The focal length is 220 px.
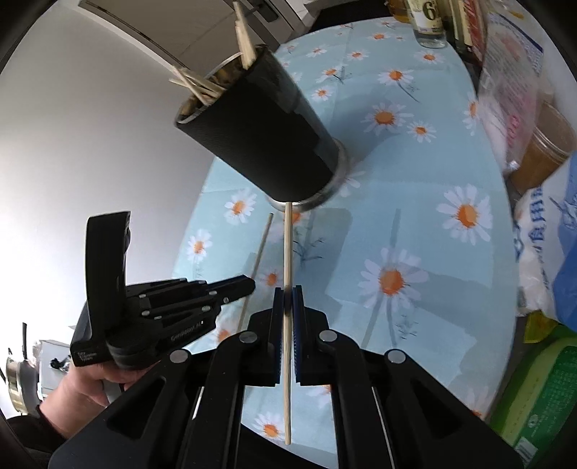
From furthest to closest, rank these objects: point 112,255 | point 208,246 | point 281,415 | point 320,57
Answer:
1. point 320,57
2. point 208,246
3. point 281,415
4. point 112,255

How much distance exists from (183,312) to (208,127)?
0.460 feet

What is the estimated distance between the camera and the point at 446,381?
0.390 feet

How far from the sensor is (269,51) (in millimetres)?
127

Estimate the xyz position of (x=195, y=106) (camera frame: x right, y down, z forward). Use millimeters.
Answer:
(-91, -134, 180)

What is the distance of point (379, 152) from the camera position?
0.224m

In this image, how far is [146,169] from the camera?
1.148 m

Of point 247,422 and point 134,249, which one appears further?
point 134,249

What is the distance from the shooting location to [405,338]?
0.155 m

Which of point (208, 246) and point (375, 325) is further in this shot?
point (208, 246)

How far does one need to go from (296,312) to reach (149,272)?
146.9 centimetres

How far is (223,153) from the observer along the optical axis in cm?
18.1

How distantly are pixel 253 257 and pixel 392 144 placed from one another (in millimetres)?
217

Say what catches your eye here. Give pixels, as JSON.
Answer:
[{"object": "bottle", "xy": [428, 22]}, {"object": "white-and-blue bag", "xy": [551, 231]}]

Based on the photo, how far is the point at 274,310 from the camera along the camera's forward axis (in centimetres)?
9.8

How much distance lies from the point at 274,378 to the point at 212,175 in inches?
15.59

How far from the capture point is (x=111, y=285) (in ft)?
0.345

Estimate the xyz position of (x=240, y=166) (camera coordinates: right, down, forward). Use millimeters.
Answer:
(-43, -69, 199)
